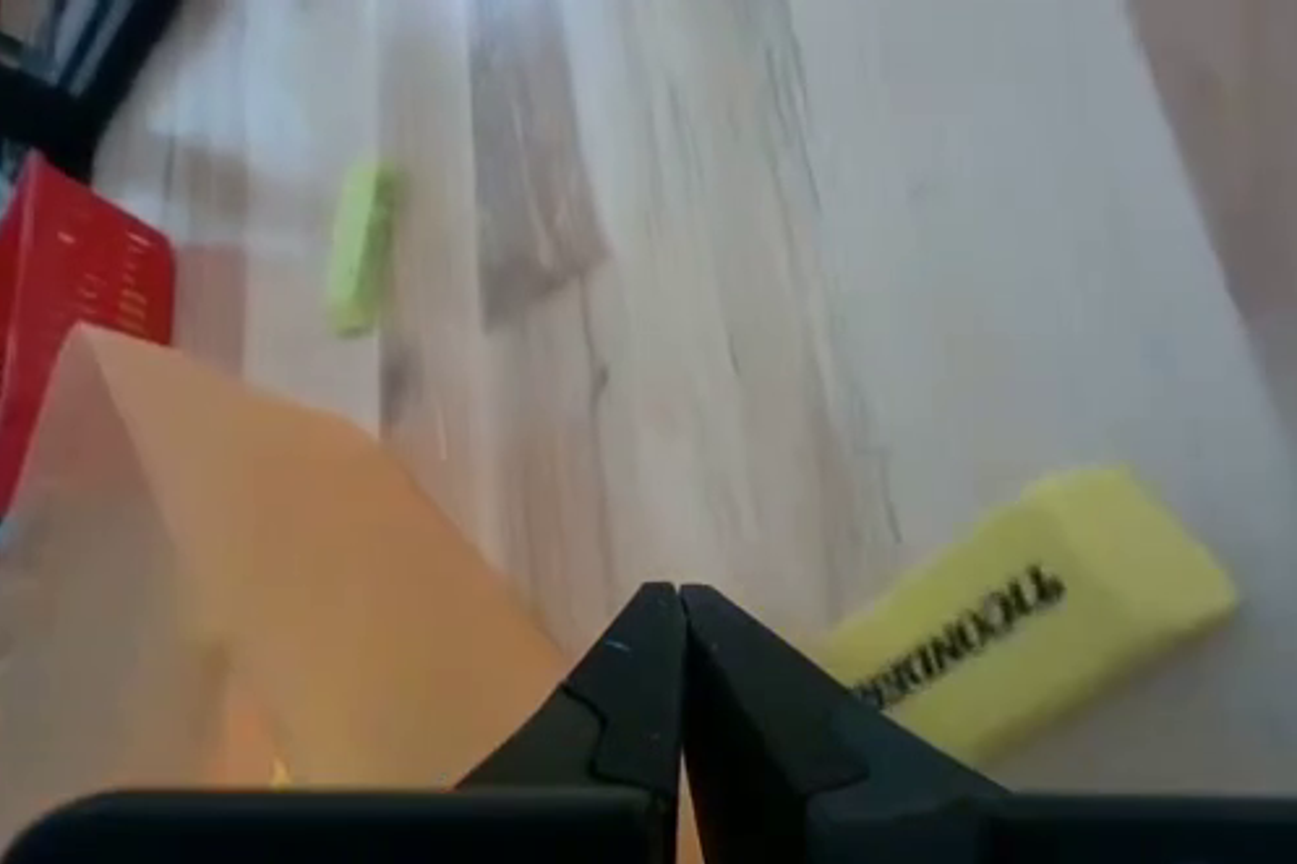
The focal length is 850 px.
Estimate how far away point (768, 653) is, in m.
0.08
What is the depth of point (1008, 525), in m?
0.10
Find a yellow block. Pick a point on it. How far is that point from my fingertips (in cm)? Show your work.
Where the fingertips would meet: pixel (680, 616), depth ≈ 10.9 cm
Yellow block: pixel (1081, 583), depth ≈ 9.7 cm
Forward = object depth - fingertip depth = 9.7 - 10.9 = -1.2 cm
Right of the fingertips ≈ 4.5 cm
Down from the fingertips ≈ -0.6 cm
Straight-line distance = sqrt(forward^2 + right^2 + down^2) = sqrt((-1.2)^2 + 4.5^2 + (-0.6)^2) = 4.7 cm
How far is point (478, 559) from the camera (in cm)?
18.2
